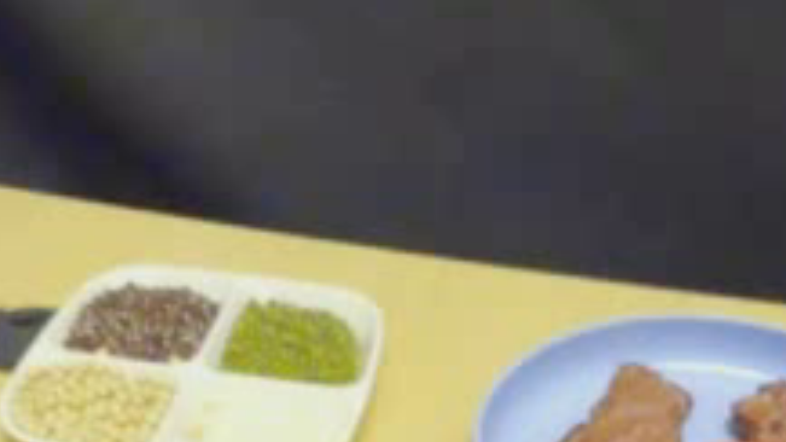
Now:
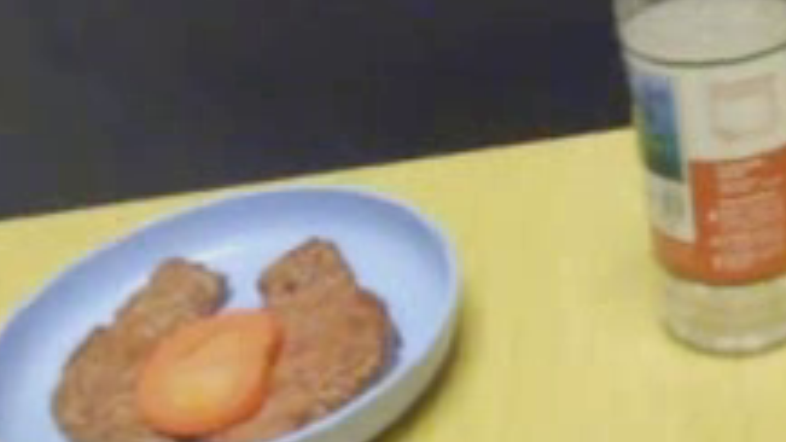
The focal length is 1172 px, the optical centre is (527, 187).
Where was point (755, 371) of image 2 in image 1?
out of view
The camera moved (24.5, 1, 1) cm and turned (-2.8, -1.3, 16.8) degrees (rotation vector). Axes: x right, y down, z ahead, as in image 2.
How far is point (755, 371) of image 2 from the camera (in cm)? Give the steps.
In image 1: out of view, so can't triangulate
Depth: about 40.9 cm
